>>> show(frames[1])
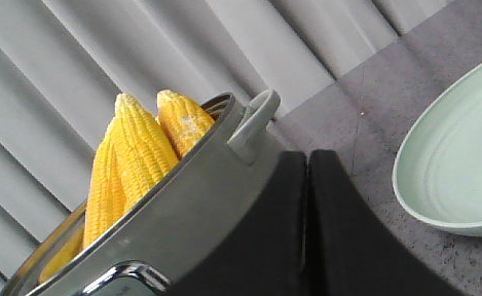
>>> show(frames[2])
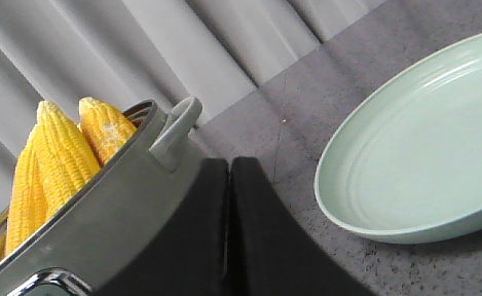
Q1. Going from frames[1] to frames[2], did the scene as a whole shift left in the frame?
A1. yes

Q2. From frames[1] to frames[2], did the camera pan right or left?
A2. right

